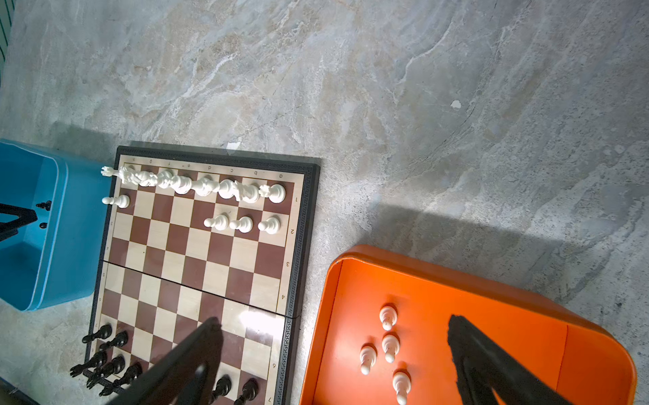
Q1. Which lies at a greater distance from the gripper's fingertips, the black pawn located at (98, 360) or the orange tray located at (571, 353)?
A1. The black pawn.

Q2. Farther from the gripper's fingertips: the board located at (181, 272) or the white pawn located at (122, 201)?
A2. The white pawn.

